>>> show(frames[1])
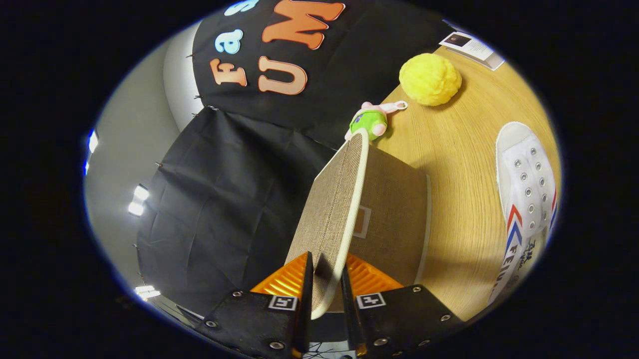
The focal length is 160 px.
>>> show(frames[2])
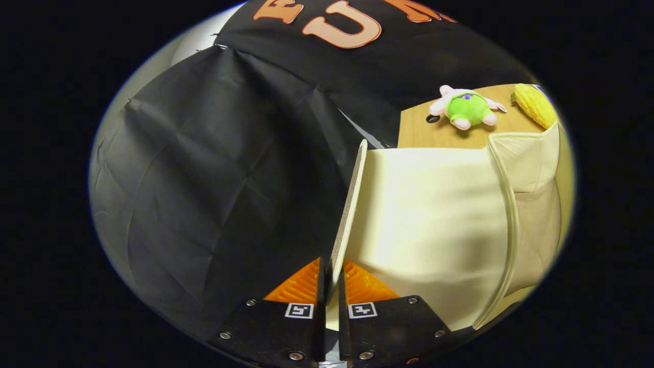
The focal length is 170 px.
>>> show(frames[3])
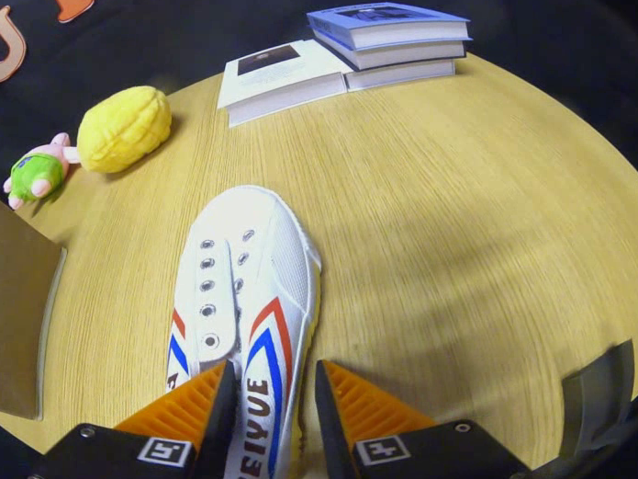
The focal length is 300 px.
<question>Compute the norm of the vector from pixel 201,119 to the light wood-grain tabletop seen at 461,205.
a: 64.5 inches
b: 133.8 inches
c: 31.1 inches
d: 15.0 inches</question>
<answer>d</answer>
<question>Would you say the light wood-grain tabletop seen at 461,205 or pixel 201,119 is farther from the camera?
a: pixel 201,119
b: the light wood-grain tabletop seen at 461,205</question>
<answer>a</answer>
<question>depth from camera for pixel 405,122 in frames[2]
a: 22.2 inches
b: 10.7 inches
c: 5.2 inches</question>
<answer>a</answer>
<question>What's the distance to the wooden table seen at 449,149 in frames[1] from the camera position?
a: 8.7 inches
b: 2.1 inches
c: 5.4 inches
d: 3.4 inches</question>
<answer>a</answer>
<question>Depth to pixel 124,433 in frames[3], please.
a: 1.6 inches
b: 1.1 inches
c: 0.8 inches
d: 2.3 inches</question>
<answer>d</answer>
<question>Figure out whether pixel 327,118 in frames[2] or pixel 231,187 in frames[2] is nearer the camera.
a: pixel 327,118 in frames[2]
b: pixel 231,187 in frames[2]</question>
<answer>b</answer>
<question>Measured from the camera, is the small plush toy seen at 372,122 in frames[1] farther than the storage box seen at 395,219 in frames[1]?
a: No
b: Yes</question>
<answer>b</answer>
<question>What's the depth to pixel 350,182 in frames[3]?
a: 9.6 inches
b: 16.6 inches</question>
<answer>a</answer>
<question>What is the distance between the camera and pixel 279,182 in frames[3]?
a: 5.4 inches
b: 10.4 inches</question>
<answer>b</answer>
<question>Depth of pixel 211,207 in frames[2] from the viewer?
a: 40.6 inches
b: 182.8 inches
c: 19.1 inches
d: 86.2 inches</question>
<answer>c</answer>
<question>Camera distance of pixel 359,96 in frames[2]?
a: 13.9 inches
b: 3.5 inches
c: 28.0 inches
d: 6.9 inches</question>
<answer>c</answer>
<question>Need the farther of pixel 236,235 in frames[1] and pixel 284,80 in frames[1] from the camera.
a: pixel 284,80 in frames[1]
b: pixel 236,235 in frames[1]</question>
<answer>b</answer>
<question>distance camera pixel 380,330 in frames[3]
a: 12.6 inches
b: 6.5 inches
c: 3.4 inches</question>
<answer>b</answer>
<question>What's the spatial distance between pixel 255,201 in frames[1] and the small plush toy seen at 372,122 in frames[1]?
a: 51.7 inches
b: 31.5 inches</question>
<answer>b</answer>
